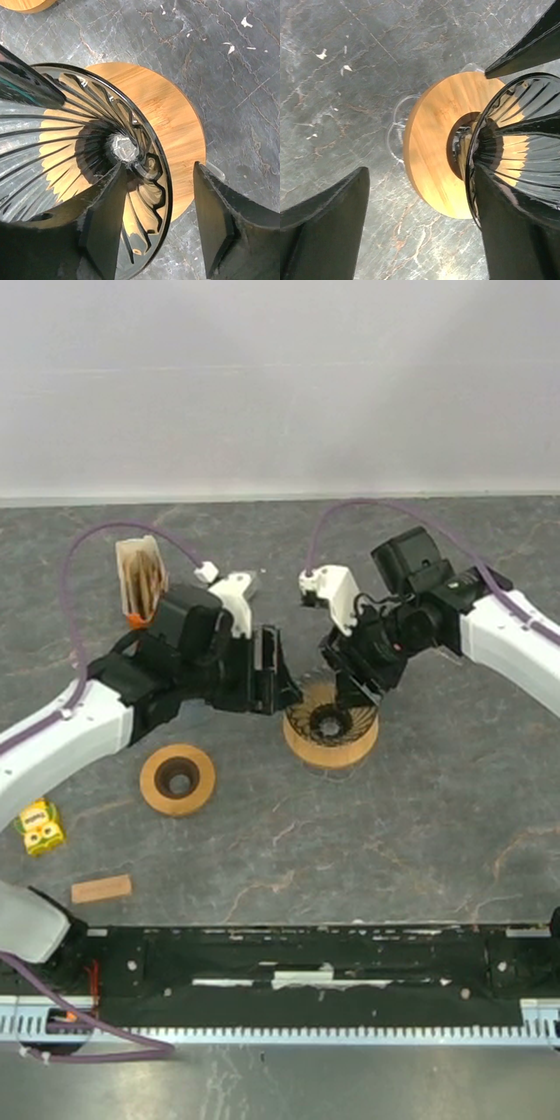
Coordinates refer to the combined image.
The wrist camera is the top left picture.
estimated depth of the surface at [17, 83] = 9.7 cm.
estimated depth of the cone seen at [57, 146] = 16.2 cm.
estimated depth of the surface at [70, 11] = 26.3 cm.
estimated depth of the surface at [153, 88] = 15.7 cm.
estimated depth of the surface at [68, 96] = 13.3 cm.
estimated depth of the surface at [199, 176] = 12.7 cm.
